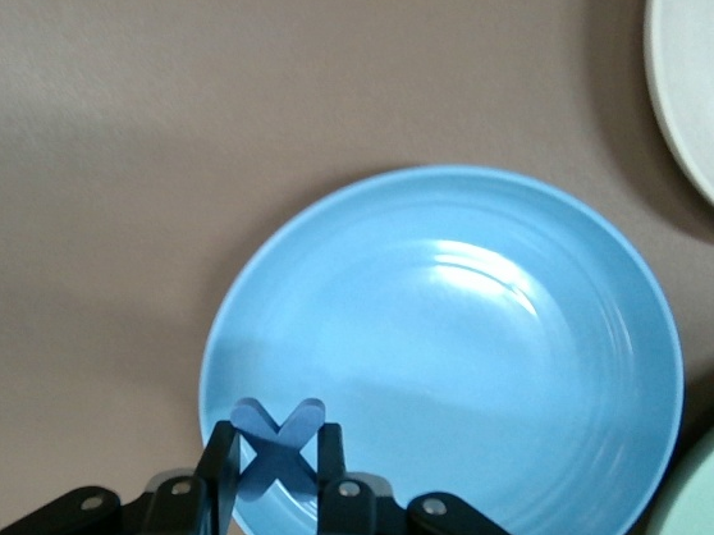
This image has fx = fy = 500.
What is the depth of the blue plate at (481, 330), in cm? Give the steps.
Actual size ≈ 19.2 cm
Edges: (249, 265), (677, 423)
Size in the image = √((677 - 249)² + (423 - 265)²) = 456 px
Distance from the camera = focal length · actual size / size in the image = 500 · 19.2 / 456 = 21.1 cm
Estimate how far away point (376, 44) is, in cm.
20.5
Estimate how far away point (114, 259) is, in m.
0.221
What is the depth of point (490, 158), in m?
0.213
